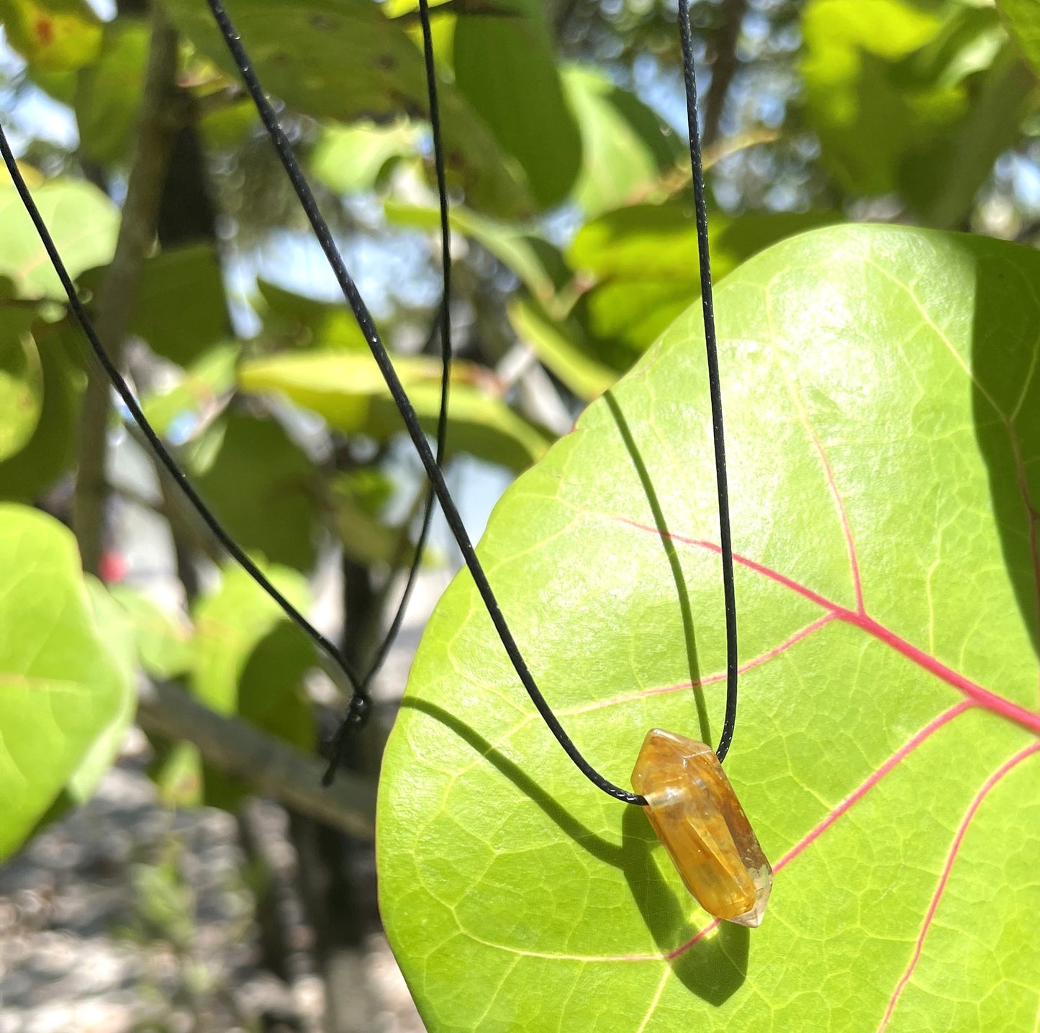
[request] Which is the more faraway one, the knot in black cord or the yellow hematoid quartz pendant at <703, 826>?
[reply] The knot in black cord.
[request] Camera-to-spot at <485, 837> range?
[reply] About 201 mm.
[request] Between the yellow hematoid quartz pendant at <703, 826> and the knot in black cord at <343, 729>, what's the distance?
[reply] About 63 mm.
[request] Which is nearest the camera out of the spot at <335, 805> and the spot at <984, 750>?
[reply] The spot at <984, 750>.
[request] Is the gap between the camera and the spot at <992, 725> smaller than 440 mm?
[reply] Yes.
